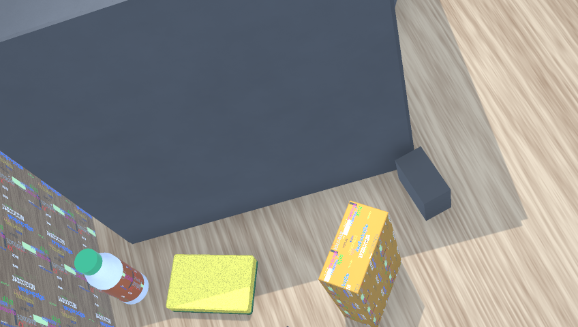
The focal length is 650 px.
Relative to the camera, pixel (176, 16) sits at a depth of 54 cm.
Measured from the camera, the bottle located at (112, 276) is 80 cm away.
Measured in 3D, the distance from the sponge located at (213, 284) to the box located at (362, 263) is 26 cm.
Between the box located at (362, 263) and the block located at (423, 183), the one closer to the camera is the box.
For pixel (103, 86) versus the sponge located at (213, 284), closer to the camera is pixel (103, 86).
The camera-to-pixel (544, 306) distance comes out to 76 cm.
